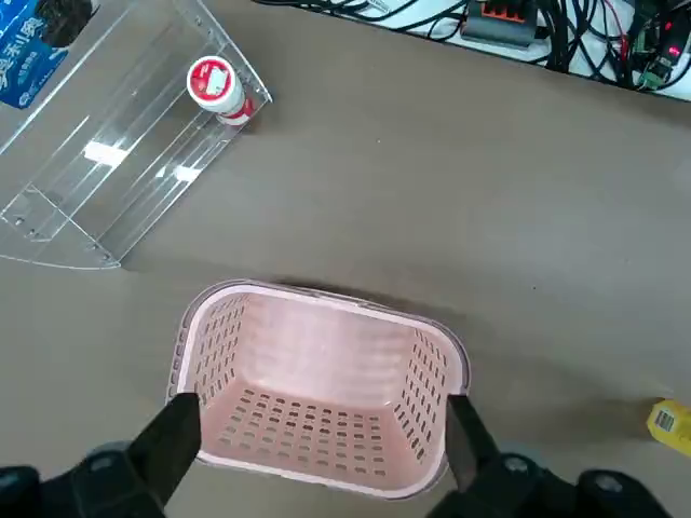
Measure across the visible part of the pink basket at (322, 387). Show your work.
Actual size ≈ 20.1 cm
Edge pixels: (301, 479), (335, 295)
Size in pixels = √((335 - 301)² + (479 - 295)²) = 187 px
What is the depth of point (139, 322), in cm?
59.5
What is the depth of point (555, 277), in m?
0.597
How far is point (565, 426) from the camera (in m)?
0.618
